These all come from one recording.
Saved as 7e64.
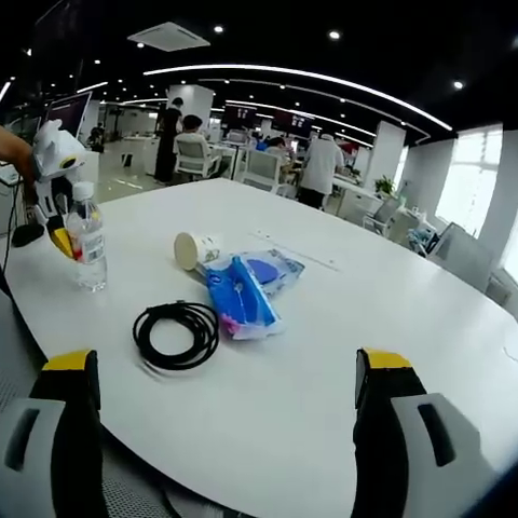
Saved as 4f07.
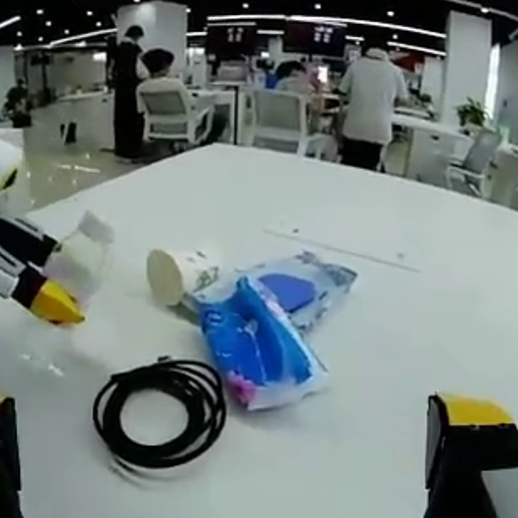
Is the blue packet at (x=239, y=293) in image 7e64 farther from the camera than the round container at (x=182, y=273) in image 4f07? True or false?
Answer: false
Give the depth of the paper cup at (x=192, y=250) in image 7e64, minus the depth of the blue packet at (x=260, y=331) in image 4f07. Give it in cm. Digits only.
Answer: 7.3
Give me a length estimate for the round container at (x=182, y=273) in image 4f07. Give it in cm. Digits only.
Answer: 9.0
